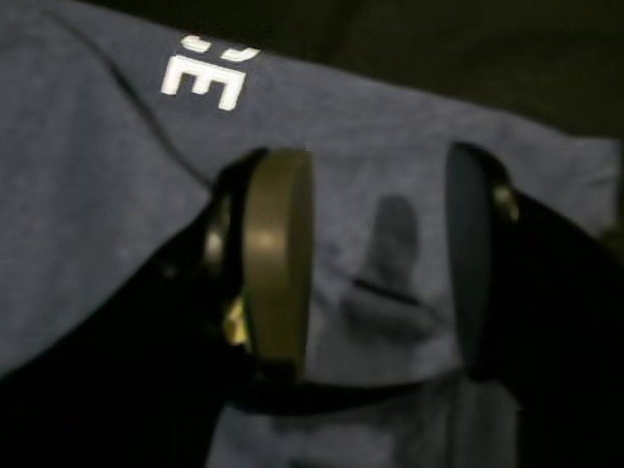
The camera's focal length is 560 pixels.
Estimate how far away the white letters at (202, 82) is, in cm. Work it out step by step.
Physical size ≈ 3.8 cm
Edges: (165, 72), (240, 93)
Size in the image = √((240 - 165)² + (93 - 72)²) = 78 px
Distance from the camera = focal length × physical size / size in the image = 560 × 3.8 / 78 = 27.3 cm
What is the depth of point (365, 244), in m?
0.242
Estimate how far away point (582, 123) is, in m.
0.264
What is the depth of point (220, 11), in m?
0.277
